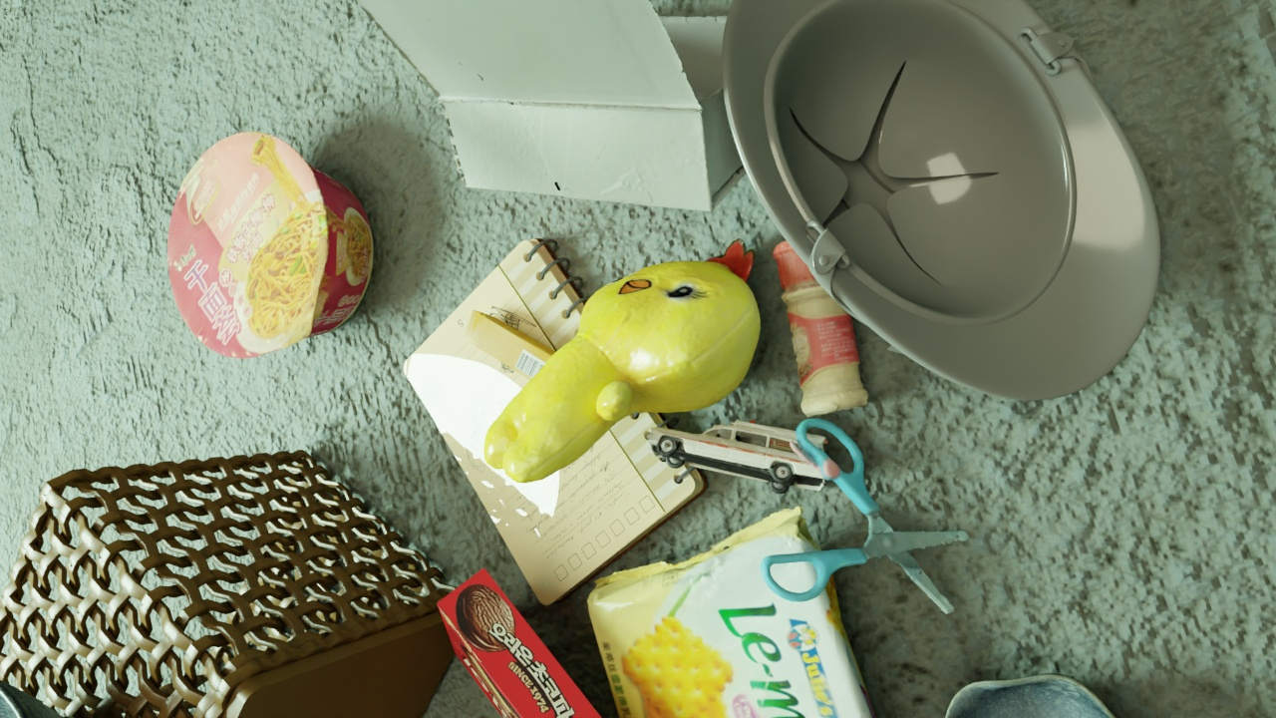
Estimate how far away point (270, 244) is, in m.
0.712
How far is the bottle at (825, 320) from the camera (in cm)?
55.9
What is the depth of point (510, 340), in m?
0.634
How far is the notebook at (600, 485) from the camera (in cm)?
66.1
